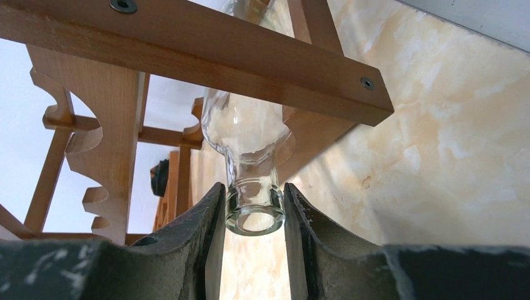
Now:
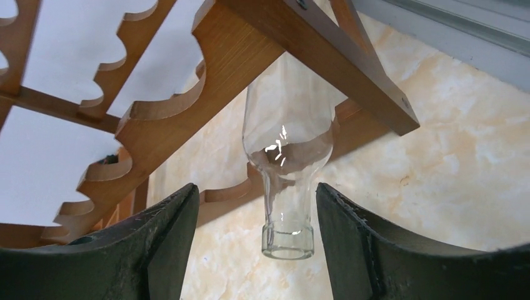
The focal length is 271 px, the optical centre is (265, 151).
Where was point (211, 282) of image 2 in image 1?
[228, 281]
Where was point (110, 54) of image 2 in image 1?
hidden
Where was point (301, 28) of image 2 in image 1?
[122, 45]
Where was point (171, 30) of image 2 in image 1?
hidden
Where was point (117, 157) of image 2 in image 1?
[168, 161]
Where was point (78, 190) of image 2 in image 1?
[87, 207]
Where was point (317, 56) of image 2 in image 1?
[169, 67]
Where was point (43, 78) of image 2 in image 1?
hidden
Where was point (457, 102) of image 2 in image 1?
[419, 73]
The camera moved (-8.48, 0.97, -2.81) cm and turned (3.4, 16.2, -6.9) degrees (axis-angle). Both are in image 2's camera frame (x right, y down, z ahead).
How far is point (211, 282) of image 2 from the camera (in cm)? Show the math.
Match in image 1: (228, 281)
Lens distortion: small
With the camera's turn undone = (228, 281) rotated by (-3.4, -16.2, 6.9) degrees = (123, 304)
Disparity in x = 123 - 211 = -88 px
Pixels from centre = 123 - 265 = -142 px
Depth = (focal length * move right - pixels from centre * move ahead) / disparity = (271 * (-8.48) - (-142) * (-2.81)) / (-88) = (-2298.08 - 399.02) / (-88) = -2697.1 / (-88) = 30.6 cm
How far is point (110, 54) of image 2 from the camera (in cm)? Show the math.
Match in image 1: hidden, so can't triangulate
Depth by eye ~ 48.9 cm
